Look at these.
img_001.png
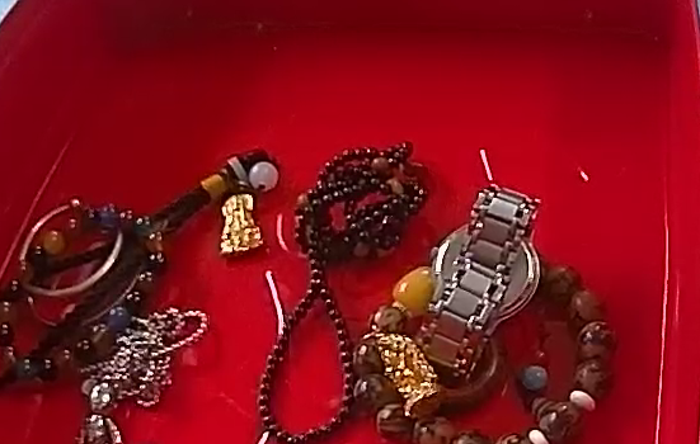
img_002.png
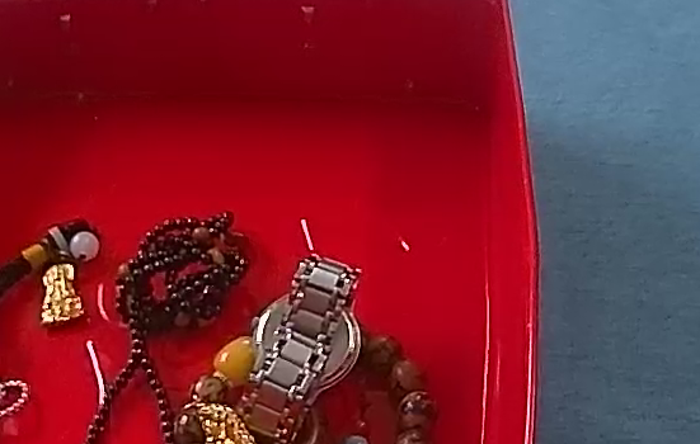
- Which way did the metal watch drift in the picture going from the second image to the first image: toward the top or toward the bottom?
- toward the top
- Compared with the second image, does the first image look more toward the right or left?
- left
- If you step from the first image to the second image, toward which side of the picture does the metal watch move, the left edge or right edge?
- left edge
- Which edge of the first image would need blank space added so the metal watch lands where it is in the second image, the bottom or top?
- top
